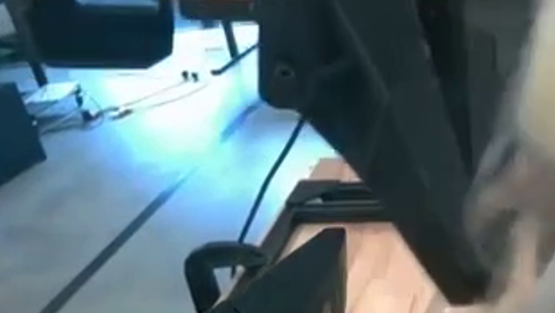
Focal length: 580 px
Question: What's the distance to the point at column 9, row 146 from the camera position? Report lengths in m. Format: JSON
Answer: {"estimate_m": 3.77}

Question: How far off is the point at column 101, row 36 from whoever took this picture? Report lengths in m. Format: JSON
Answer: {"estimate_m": 0.16}

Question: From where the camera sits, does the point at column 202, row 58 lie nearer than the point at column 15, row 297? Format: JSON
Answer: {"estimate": false}

